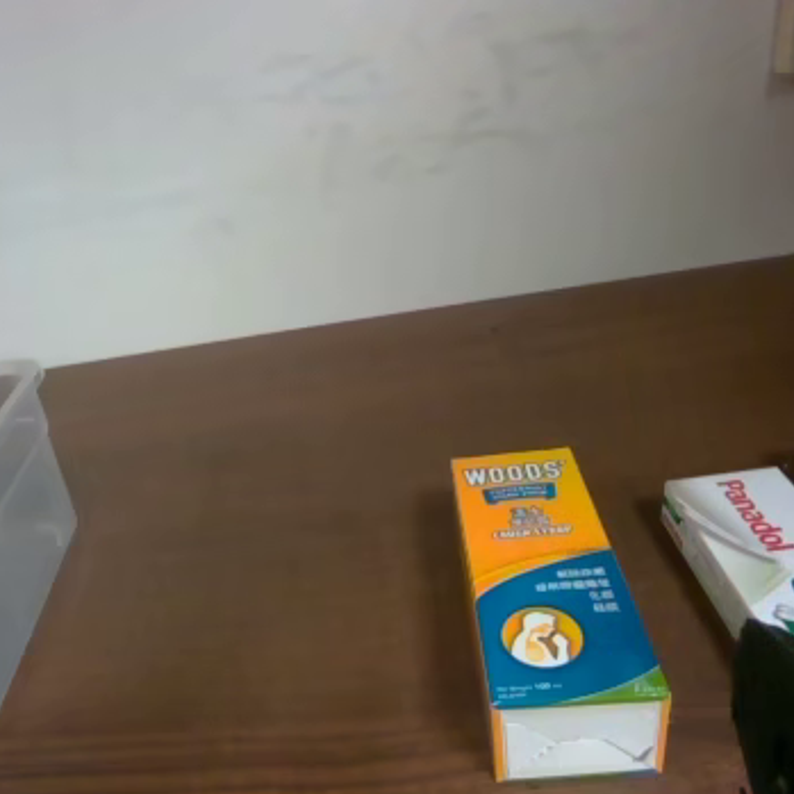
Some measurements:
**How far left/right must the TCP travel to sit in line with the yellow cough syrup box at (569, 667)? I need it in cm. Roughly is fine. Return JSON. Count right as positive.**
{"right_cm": 8}

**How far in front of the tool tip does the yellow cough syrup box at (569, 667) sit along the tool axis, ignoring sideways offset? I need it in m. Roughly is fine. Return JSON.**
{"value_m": 0.11}

